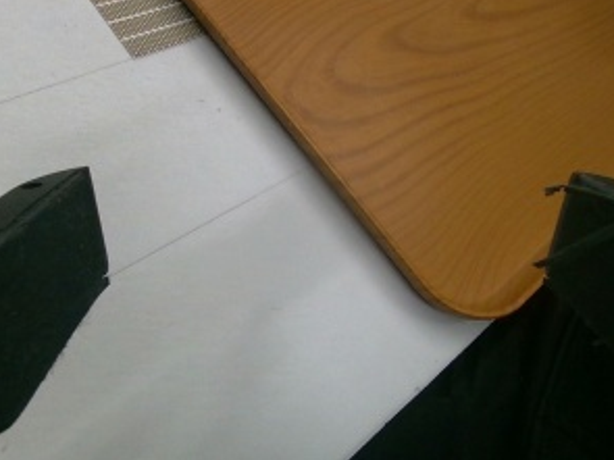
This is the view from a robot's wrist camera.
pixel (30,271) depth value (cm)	6.8
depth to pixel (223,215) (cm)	19.3
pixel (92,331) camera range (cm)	16.0
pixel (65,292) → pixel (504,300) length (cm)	18.2
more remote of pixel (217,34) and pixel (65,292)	pixel (217,34)
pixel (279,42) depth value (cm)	23.9
